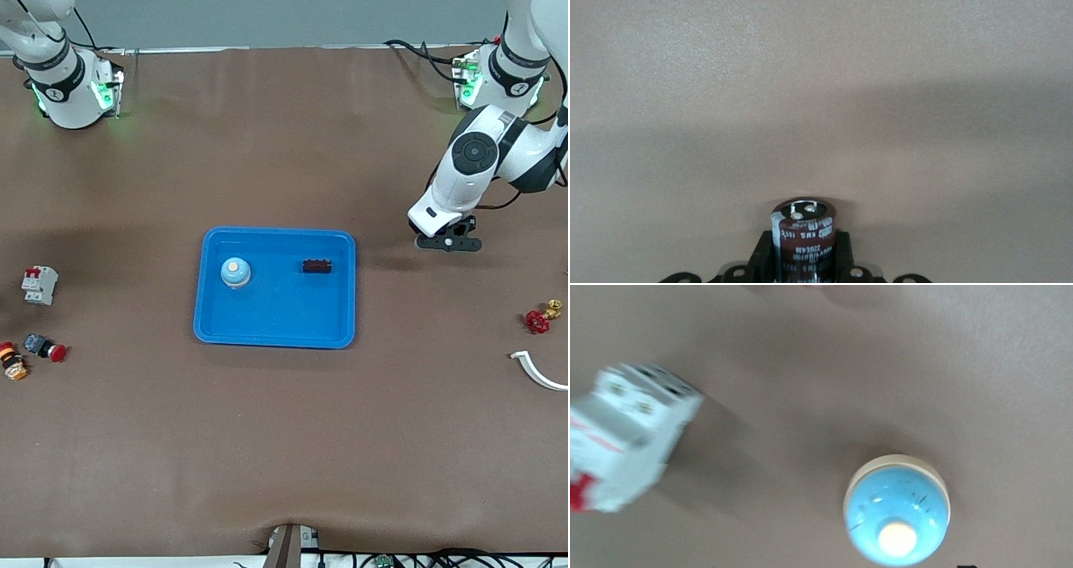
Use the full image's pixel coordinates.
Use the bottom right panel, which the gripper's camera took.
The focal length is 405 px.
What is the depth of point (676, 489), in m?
0.267
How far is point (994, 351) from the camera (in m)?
0.224
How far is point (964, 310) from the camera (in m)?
0.220
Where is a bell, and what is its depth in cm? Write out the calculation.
Location: (896, 510)
Endpoints: (896, 454), (896, 567)
Span in the image = 567 - 454 = 113 px
Real span ≈ 6.4 cm
Depth = focal length * real span / span in the image = 405 * 6.4 / 113 = 22.9 cm
